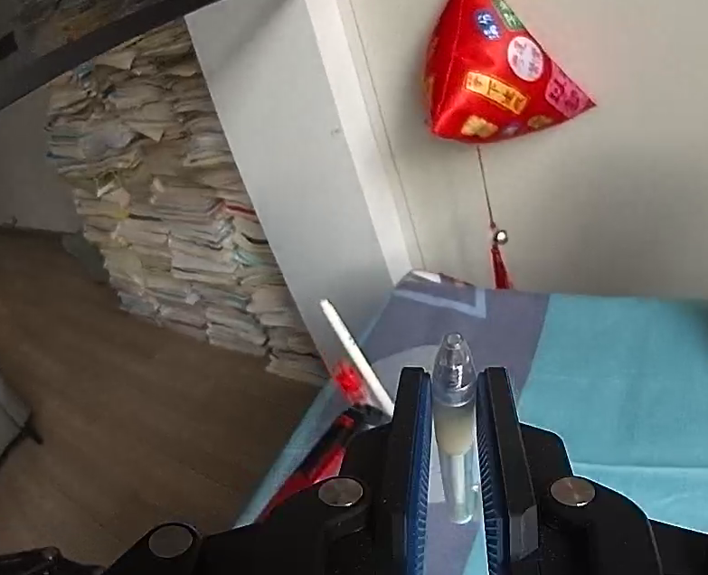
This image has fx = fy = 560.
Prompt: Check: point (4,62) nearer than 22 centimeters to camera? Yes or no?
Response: no

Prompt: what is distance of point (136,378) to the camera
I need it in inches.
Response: approximately 59.2 inches

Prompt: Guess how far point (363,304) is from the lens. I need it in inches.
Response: approximately 36.4 inches

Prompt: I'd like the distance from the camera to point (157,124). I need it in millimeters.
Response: approximately 1072 millimeters

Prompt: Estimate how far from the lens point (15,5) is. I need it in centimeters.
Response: approximately 33.9 centimeters

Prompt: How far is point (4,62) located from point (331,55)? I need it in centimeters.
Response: approximately 42.3 centimeters

